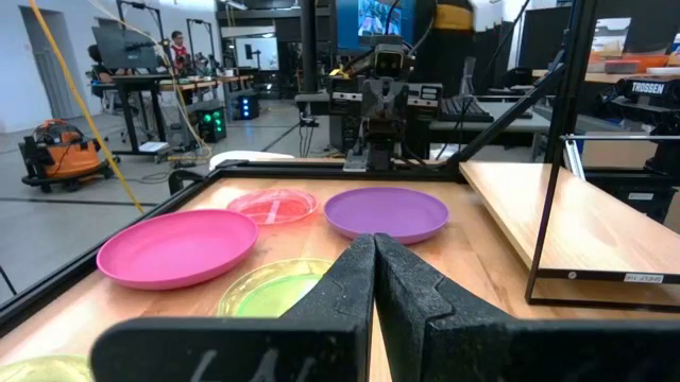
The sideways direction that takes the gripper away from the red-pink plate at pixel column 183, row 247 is right.
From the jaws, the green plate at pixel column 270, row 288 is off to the left as seen in the photo.
